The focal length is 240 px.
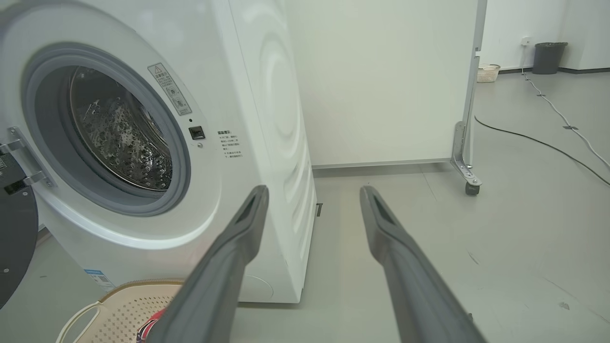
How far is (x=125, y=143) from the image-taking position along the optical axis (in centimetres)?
73.9

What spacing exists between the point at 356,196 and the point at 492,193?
521 millimetres

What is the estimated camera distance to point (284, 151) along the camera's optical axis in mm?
550

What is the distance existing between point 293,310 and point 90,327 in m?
0.459

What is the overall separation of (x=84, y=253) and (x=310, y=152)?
84.4cm

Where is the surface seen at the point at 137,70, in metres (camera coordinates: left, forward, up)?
(0.251, 0.353, 0.181)

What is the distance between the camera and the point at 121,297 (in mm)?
564

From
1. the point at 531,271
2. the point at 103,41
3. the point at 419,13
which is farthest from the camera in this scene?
the point at 419,13

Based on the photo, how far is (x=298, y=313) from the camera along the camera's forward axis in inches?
23.57

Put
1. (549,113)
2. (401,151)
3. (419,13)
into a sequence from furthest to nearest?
(549,113)
(401,151)
(419,13)

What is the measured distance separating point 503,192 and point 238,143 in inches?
40.10

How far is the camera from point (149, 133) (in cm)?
80.8

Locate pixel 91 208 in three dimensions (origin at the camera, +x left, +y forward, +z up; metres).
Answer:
(0.478, 0.524, -0.046)

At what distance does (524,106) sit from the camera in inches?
63.72

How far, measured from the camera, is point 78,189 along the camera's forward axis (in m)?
0.497

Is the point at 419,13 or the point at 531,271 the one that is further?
the point at 419,13

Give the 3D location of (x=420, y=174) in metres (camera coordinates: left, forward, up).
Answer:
(-0.551, 1.076, 0.065)

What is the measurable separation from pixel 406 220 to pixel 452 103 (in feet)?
1.614

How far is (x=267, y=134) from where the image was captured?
0.438 metres

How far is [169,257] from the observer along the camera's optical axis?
54.6 centimetres

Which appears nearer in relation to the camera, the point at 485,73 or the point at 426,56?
the point at 426,56

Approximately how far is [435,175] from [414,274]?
1143 millimetres

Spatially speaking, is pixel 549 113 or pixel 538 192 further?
pixel 549 113
